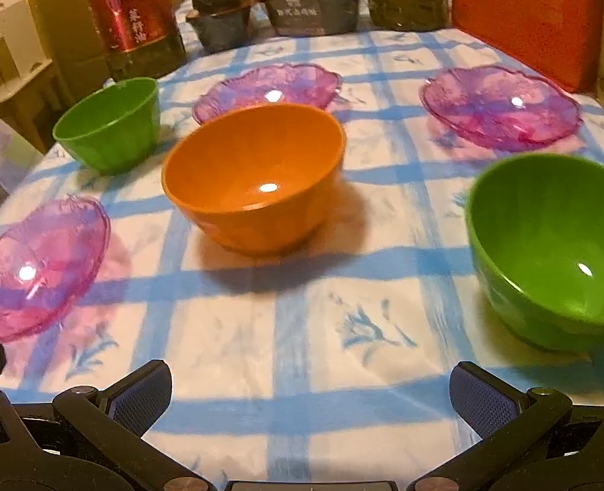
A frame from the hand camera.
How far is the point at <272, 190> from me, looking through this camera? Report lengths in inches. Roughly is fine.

16 inches.

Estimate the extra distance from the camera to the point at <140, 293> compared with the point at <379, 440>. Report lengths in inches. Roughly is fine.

5 inches.

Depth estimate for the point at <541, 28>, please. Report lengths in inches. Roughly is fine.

19 inches.

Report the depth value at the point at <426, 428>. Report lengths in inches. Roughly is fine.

9 inches.

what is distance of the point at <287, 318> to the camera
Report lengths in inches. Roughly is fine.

12 inches.

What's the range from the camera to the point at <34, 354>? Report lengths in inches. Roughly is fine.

13 inches.

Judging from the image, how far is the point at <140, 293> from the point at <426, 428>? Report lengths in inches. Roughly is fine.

10 inches.

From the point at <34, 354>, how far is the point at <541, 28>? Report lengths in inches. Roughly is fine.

29 inches.

